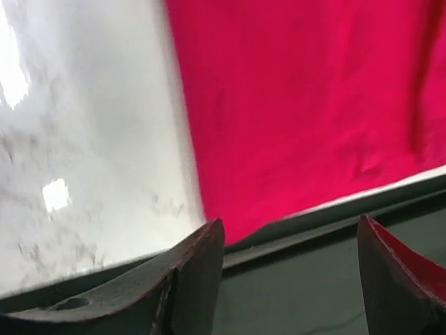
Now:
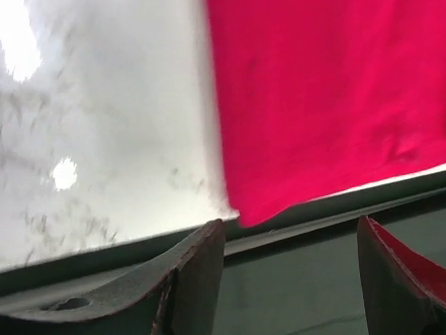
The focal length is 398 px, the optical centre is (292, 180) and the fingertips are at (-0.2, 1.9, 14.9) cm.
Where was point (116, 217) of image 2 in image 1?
[103, 242]
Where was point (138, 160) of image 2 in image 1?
[120, 190]
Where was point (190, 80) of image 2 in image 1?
[165, 115]
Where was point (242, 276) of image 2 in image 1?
[227, 290]
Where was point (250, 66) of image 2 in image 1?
[218, 99]
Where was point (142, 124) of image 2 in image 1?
[122, 158]
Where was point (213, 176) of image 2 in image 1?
[192, 201]
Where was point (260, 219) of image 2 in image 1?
[240, 236]
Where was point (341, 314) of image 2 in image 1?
[324, 323]
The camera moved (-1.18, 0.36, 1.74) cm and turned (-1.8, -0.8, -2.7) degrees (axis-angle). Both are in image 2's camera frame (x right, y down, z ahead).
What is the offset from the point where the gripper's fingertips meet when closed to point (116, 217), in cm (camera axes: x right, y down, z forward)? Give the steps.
In image 1: (103, 242)
Lens distortion: small
Without the rotation = (103, 242) rotated by (1.8, 0.8, 2.7) degrees = (108, 220)
Shift in x = 108 - 116 = -8 px, too small to triangulate
Depth by eye ~ 18.0 cm
Right of the camera = (x - centre x) * depth / focal length = (116 - 292) * 18.0 / 398 = -8.0 cm
Down from the camera = (y - centre y) * depth / focal length = (217 - 180) * 18.0 / 398 = 1.7 cm
From the fingertips = (right, down, depth) - fingertips = (-8.0, 1.7, 18.0) - (-0.2, 1.9, 14.9) = (-7.8, -0.2, 3.1) cm
Would the fingertips close on that exact spot? no
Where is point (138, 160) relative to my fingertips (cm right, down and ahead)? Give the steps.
In image 1: (120, 190)
Lens distortion: small
Without the rotation = (120, 190) rotated by (1.8, 0.8, 2.7) degrees = (127, 170)
Shift in x = 127 - 138 = -11 px
Pixels from centre = 127 - 292 = -165 px
Depth = (focal length * move right - pixels from centre * move ahead) / shift = (398 * (-1.18) - (-165) * 1.74) / (-11) = (-469.64 - (-287.1)) / (-11) = -182.54 / (-11) = 16.6 cm
Right of the camera = (x - centre x) * depth / focal length = (138 - 292) * 16.6 / 398 = -6.4 cm
Down from the camera = (y - centre y) * depth / focal length = (160 - 180) * 16.6 / 398 = -0.8 cm
From the fingertips = (right, down, depth) - fingertips = (-6.4, -0.8, 16.6) - (-0.2, 1.9, 14.9) = (-6.2, -2.7, 1.7) cm
Would the fingertips close on that exact spot? no
